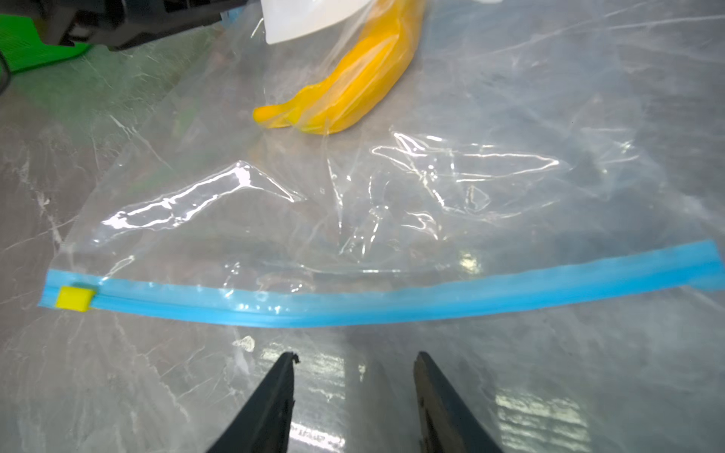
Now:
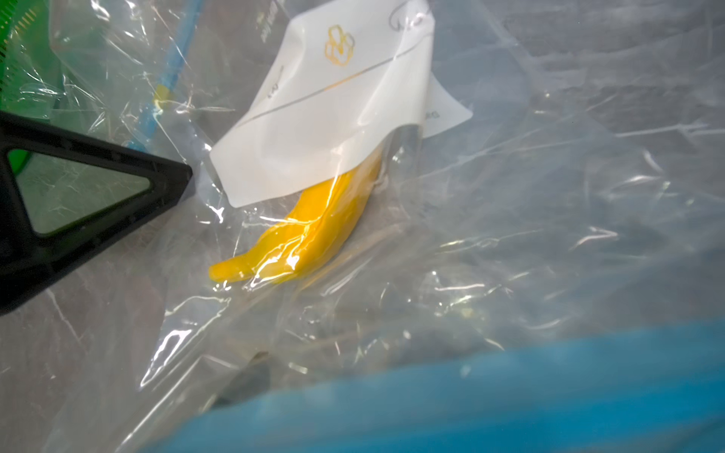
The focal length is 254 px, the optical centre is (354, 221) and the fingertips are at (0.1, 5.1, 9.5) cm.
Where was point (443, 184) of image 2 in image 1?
[514, 58]
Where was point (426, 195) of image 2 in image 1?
[495, 67]
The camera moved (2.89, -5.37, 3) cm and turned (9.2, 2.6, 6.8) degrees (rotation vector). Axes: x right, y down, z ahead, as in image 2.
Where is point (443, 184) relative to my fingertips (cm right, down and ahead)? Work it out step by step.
Match in image 1: (514, 58)
Lens distortion: small, but non-square pixels can throw off triangulation
Estimated depth ~ 13.0 cm
Right of the camera = (x - centre x) * depth / focal length = (443 - 354) * 13.0 / 254 = 4.6 cm
Down from the camera = (y - centre y) * depth / focal length = (184 - 221) * 13.0 / 254 = -1.9 cm
Offset = (right, down, depth) - fingertips = (4.6, -1.9, 13.0) - (0.1, 5.1, 9.5) = (4.5, -7.0, 3.5) cm
Is that point where the fingertips would close? no
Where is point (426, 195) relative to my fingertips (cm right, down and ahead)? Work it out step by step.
Match in image 1: (495, 67)
Lens distortion: small, but non-square pixels can throw off triangulation
Estimated depth ~ 13.1 cm
Right of the camera = (x - centre x) * depth / focal length = (426 - 354) * 13.1 / 254 = 3.7 cm
Down from the camera = (y - centre y) * depth / focal length = (195 - 221) * 13.1 / 254 = -1.3 cm
Offset = (right, down, depth) - fingertips = (3.7, -1.3, 13.1) - (0.1, 5.1, 9.5) = (3.6, -6.4, 3.6) cm
Is that point where the fingertips would close? no
